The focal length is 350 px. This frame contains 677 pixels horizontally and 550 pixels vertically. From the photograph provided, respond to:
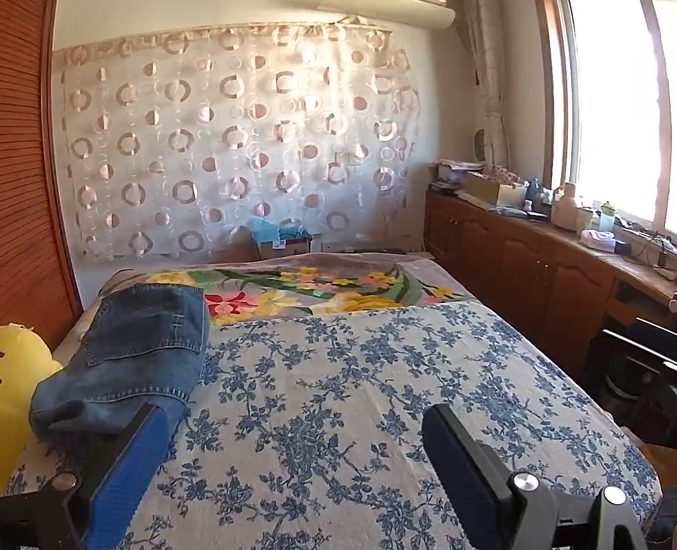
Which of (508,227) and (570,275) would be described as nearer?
(570,275)

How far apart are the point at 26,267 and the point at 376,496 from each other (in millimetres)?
1086

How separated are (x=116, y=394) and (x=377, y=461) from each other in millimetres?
242

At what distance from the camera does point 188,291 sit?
1.400ft

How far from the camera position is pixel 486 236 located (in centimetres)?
180.2

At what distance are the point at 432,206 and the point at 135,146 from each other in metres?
1.869

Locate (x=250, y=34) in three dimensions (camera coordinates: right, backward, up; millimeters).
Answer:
(-449, -1672, 1425)

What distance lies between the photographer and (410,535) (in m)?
0.204

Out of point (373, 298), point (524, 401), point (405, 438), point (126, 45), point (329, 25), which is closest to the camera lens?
point (405, 438)

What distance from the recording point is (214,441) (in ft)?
0.925

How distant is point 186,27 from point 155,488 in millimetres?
2211

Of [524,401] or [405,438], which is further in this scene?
[524,401]

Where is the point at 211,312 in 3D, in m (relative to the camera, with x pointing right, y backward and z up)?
(-0.401, -1.069, -0.115)

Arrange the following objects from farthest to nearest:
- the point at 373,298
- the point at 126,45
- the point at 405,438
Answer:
the point at 126,45
the point at 373,298
the point at 405,438

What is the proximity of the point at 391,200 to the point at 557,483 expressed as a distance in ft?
6.957

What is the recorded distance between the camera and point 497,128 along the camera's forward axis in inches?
75.20

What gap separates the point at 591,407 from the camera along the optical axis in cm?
33.5

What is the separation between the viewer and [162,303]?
1.286 feet

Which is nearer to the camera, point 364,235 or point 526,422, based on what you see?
point 526,422

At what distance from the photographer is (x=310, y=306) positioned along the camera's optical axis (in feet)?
3.744

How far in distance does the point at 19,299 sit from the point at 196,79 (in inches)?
60.65

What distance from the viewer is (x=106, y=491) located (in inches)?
2.22

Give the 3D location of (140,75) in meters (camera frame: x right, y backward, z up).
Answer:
(-1.064, -1.554, 1.188)
